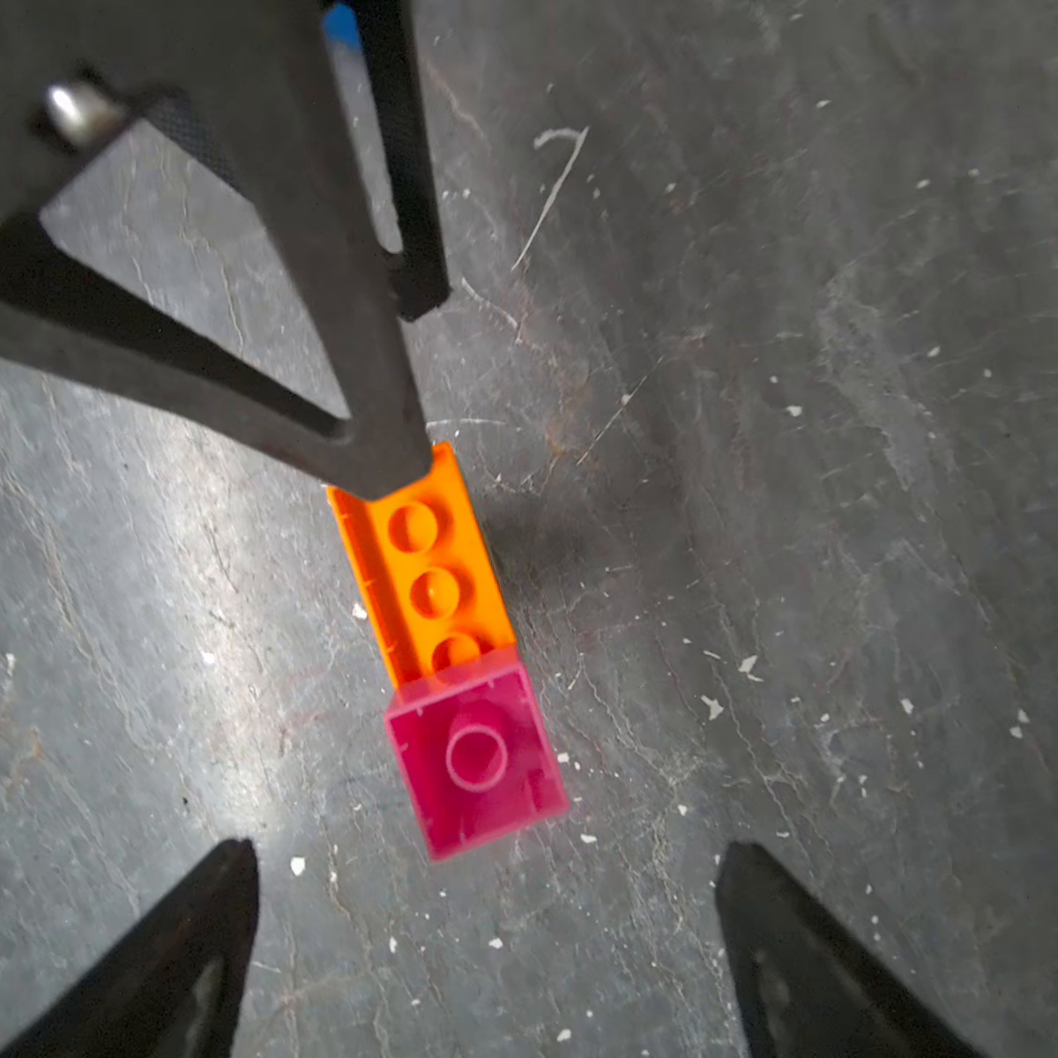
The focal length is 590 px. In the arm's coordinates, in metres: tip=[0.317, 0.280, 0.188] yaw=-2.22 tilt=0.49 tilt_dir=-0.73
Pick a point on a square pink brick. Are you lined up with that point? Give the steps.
Square pink brick: pixel (477, 764)
Going straight down, the gripper lands at: (497, 783)
Gap right in the image ≈ -0.005 m
Gap up in the image ≈ 0.004 m
Image right, in the arm's axes = (cos(yaw), sin(yaw)) = (cos(-2.22), sin(-2.22)) = (-0.605, -0.797)
Image up, in the arm's axes = (-sin(yaw), cos(yaw)) = (0.797, -0.605)
Move = gap right × image right + gap up × image up = -0.005 × (-0.605, -0.797) + 0.004 × (0.797, -0.605) = (0.006, 0.002) m
New position = tip + move = (0.317, 0.280) + (0.006, 0.002) = (0.323, 0.282) m
Distance to move = √(0.006² + 0.002²) = 0.006 m
Lined up (within 0.02 m)? 0.006 < 0.02, so yes
